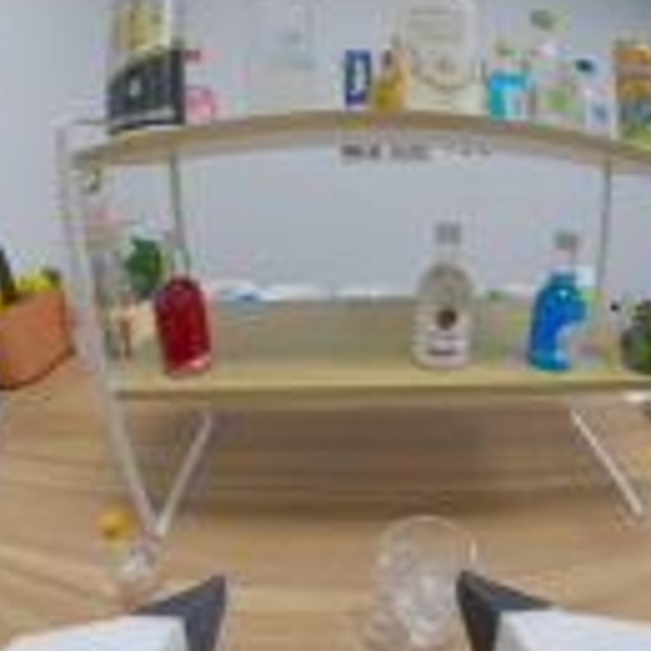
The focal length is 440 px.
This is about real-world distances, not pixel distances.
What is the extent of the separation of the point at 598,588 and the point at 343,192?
6.399 ft

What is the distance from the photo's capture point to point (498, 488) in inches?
15.54

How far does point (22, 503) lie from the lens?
1.233ft

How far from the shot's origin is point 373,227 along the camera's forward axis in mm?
2064

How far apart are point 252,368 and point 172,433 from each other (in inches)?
10.47

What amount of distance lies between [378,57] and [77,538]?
211.2 centimetres

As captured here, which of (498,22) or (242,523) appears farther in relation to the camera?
(498,22)

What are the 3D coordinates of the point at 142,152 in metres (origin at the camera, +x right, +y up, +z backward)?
(-0.111, 0.109, -0.238)

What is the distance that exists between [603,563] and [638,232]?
2378 millimetres

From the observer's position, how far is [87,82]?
1.30m

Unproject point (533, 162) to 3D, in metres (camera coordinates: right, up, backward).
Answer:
(1.015, 0.834, -1.891)

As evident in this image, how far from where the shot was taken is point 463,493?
39.2 cm

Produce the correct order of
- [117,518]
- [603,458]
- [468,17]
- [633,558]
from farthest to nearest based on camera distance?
[603,458] → [633,558] → [117,518] → [468,17]

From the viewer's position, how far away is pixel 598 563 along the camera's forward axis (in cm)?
28.2

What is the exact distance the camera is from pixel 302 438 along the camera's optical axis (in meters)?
0.50

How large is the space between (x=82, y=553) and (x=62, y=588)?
0.05m

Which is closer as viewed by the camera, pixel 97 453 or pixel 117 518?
pixel 117 518

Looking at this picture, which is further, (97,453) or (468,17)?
(97,453)

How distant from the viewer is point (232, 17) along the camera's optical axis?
1712mm

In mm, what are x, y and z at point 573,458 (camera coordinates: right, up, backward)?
(284, -145, -426)

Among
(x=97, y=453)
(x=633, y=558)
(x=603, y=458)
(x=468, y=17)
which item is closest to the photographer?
(x=468, y=17)

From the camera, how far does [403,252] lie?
6.875 ft

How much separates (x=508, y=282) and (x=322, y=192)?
1033mm
